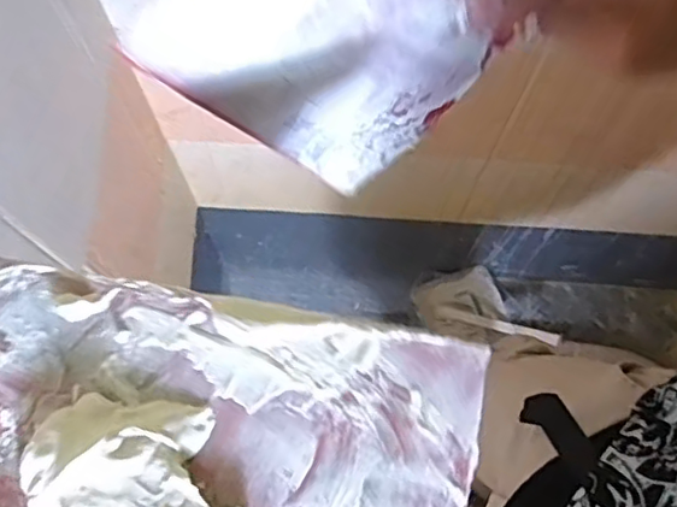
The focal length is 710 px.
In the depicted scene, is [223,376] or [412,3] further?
[412,3]

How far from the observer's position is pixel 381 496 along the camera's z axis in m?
0.214

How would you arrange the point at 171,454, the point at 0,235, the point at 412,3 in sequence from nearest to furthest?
1. the point at 171,454
2. the point at 412,3
3. the point at 0,235

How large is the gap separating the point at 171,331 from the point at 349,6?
136 mm

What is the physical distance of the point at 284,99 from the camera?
29.7cm

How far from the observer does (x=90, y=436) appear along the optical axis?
8.09 inches

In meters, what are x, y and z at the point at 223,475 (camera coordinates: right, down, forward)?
(-0.036, 0.069, 0.215)

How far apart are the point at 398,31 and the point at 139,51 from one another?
0.347 feet

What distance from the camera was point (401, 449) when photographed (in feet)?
0.712

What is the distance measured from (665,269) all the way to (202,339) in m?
1.423

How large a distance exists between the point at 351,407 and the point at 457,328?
1326 mm

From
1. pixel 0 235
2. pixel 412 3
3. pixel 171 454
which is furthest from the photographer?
pixel 0 235

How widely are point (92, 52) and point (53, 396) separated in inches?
21.72

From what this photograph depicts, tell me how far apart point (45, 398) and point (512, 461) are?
20.58 inches

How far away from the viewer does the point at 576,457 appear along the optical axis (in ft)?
1.690

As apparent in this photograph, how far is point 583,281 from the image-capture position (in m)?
1.566

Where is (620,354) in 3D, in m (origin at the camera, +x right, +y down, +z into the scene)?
(0.600, 0.219, 1.514)

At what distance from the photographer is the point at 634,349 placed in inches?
60.48

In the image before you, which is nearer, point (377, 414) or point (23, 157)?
point (377, 414)

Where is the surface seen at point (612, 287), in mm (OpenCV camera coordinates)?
(602, 79, 1577)

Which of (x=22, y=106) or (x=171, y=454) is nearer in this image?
(x=171, y=454)

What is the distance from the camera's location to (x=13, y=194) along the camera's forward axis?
55.3cm

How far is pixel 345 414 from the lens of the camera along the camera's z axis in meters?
0.219
